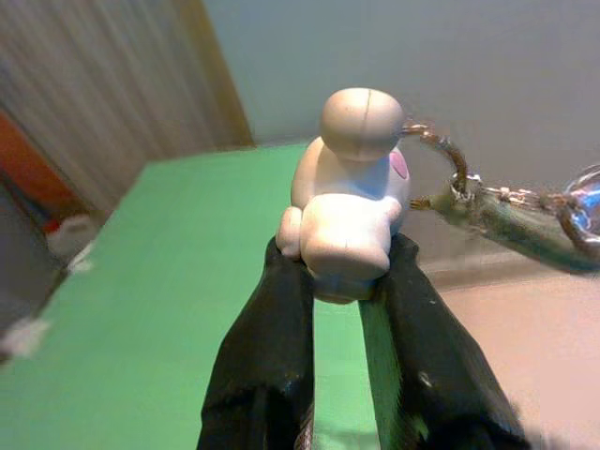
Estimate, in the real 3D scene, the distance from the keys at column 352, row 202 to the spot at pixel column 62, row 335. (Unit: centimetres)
49.6

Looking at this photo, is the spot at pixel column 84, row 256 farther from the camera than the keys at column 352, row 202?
Yes

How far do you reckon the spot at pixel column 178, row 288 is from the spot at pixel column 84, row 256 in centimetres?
19.5

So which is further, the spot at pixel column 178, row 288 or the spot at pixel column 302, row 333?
spot at pixel column 178, row 288

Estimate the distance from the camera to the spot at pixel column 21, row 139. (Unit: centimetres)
76.4

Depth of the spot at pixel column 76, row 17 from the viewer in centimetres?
59.0

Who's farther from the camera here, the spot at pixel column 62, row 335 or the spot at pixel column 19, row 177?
spot at pixel column 19, row 177

